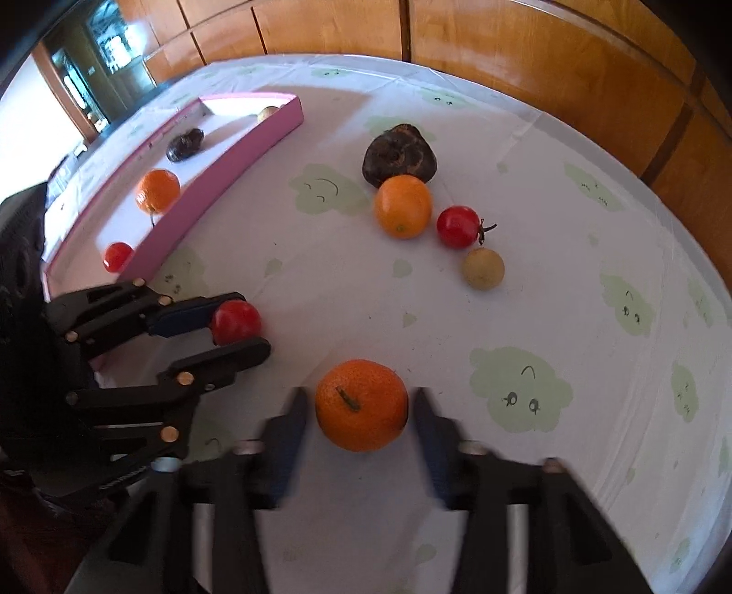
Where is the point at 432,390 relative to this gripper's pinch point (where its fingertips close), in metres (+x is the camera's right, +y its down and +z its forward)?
(0.034, -0.001, 0.003)

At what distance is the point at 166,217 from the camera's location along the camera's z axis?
155 mm

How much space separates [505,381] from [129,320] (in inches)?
7.93

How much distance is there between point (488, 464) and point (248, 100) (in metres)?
0.355

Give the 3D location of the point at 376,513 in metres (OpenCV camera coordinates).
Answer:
(0.008, 0.094, 0.112)

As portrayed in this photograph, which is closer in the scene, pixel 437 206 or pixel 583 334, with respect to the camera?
pixel 583 334

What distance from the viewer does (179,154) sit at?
7.98 inches

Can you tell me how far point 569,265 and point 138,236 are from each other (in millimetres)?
345

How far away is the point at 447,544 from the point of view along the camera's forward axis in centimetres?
10.2

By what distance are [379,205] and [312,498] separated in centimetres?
16.1

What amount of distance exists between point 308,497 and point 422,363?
0.089 metres

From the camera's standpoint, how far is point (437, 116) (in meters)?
0.211

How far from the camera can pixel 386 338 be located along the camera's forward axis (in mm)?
144

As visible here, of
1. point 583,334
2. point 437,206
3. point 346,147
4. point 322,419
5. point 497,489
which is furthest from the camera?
point 346,147

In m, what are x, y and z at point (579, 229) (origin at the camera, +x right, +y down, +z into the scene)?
(0.167, -0.068, 0.158)

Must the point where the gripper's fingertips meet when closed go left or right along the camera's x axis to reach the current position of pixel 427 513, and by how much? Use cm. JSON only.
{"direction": "right", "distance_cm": 3.2}

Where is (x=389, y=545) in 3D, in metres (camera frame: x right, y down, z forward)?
(0.014, 0.112, 0.105)

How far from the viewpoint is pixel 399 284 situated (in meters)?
0.154

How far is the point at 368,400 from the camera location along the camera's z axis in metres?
0.101

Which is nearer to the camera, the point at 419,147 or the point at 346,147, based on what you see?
the point at 419,147

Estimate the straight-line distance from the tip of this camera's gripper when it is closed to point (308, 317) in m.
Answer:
0.052

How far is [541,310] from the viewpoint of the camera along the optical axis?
0.141 meters

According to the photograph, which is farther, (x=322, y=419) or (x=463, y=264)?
(x=463, y=264)

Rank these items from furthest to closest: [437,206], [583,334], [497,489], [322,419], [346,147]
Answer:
[346,147] → [437,206] → [583,334] → [322,419] → [497,489]

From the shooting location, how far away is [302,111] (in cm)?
21.2

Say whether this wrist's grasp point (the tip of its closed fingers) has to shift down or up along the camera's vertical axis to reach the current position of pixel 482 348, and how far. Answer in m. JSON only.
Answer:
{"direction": "up", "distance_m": 0.021}

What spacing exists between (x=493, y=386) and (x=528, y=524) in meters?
0.085
